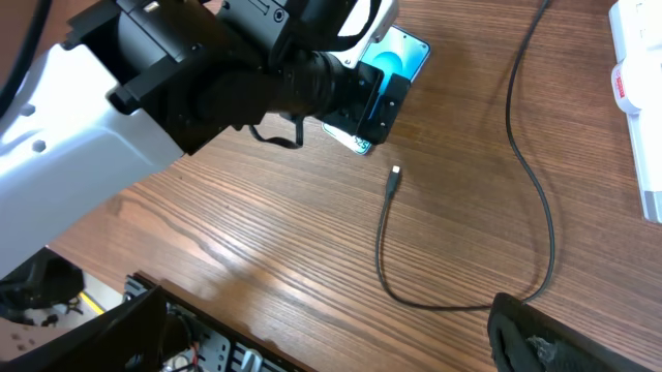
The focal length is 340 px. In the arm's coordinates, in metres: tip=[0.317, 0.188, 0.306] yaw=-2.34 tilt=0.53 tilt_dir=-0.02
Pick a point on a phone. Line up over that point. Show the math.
Phone: at (398, 55)
Where the gripper would land: (430, 204)
Error right in the picture ≈ -0.038 m
Error up in the picture ≈ 0.171 m
Picture right, in the arm's axes = (cos(yaw), sin(yaw)) = (cos(-2.34), sin(-2.34)) = (-0.696, -0.718)
Picture up, in the arm's axes = (-sin(yaw), cos(yaw)) = (0.718, -0.696)
Move = error right × picture right + error up × picture up = -0.038 × (-0.696, -0.718) + 0.171 × (0.718, -0.696) = (0.149, -0.092) m
New position = tip + move = (0.317, 0.188) + (0.149, -0.092) = (0.466, 0.096) m
Length of the move = √(0.149² + (-0.092)²) = 0.175 m
Lined up before the move (within 0.02 m)? 0.175 ≥ 0.02, so no
